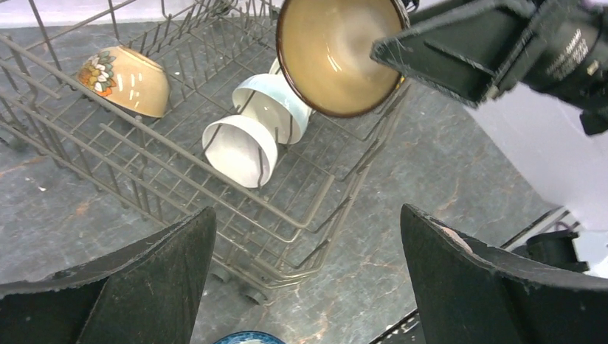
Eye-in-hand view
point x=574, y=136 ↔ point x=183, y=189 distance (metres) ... 0.781
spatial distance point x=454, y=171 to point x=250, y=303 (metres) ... 0.495
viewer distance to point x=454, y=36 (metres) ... 0.202
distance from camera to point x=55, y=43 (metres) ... 0.554
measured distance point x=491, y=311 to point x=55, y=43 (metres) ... 0.720
